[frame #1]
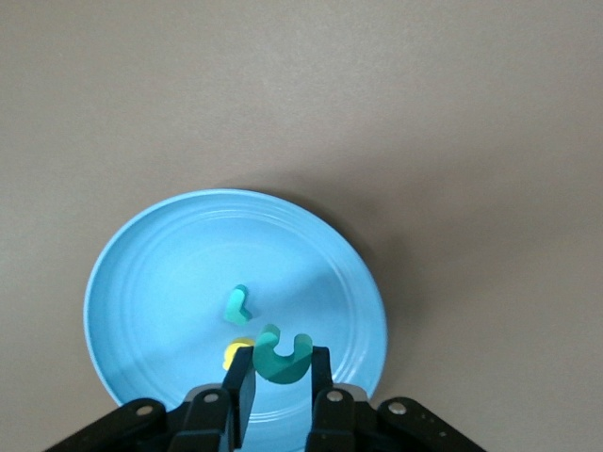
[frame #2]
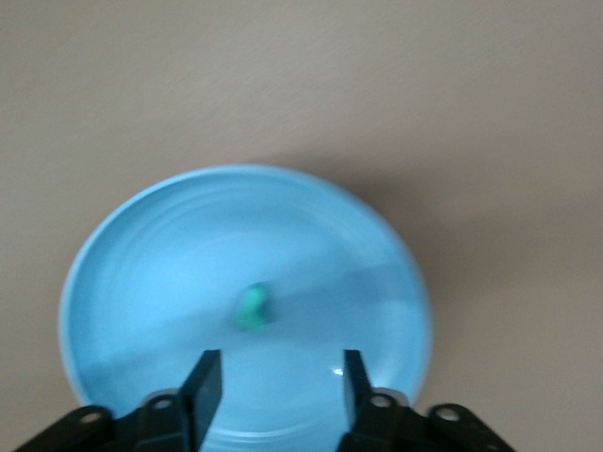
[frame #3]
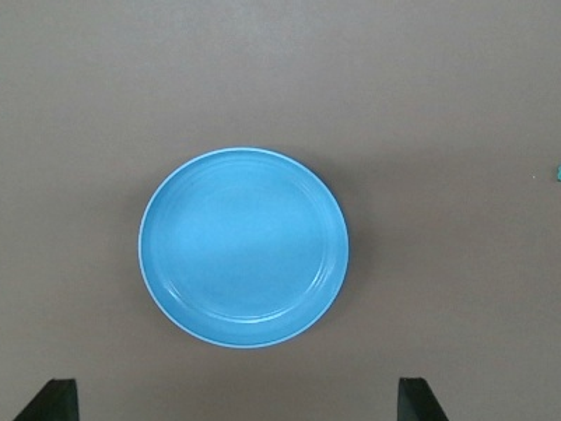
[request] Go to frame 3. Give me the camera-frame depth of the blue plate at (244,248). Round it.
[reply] The camera is 53 centimetres from the blue plate at (244,248).
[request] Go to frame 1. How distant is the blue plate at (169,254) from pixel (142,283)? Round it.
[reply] It's about 3 centimetres.
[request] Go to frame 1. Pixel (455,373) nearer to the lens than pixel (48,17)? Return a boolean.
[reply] false
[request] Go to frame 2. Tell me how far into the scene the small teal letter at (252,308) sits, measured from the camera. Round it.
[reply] The camera is 21 centimetres from the small teal letter at (252,308).
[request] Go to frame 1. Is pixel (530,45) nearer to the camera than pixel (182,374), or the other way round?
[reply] Pixel (530,45).
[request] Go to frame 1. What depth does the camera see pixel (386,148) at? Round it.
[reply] Pixel (386,148) sits about 23 centimetres away.
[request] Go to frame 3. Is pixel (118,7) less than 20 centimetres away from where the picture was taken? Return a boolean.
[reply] false
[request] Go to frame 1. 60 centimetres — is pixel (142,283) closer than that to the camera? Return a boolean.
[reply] true
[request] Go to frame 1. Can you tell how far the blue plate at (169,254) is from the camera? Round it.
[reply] I'd estimate 24 centimetres.
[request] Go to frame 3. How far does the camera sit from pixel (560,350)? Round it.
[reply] It's about 57 centimetres away.
